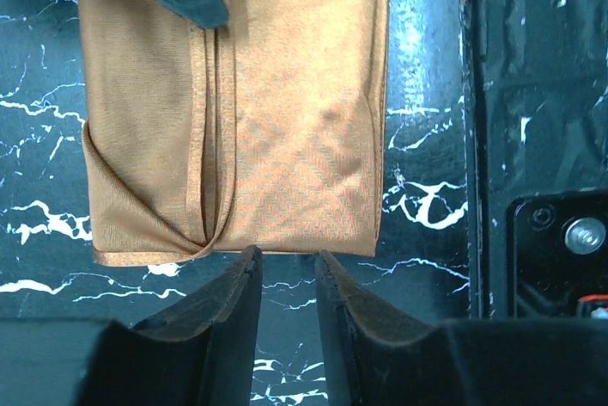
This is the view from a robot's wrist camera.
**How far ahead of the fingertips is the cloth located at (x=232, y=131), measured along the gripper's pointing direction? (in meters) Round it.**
~0.08 m

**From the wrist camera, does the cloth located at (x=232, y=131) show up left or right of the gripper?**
left

